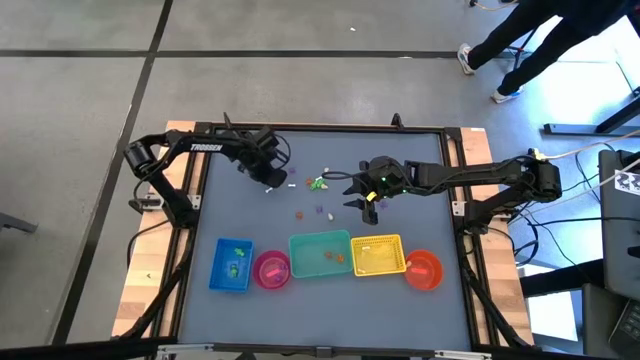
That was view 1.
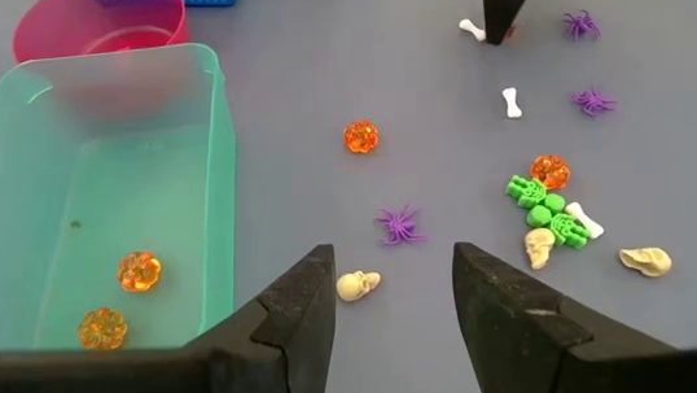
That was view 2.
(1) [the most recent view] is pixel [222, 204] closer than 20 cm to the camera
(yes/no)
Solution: no
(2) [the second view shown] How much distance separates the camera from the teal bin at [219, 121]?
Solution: 25.1 cm
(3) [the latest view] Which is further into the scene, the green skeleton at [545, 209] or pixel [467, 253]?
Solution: the green skeleton at [545, 209]
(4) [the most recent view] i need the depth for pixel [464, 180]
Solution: 27.6 cm
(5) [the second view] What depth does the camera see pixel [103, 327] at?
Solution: 22.7 cm
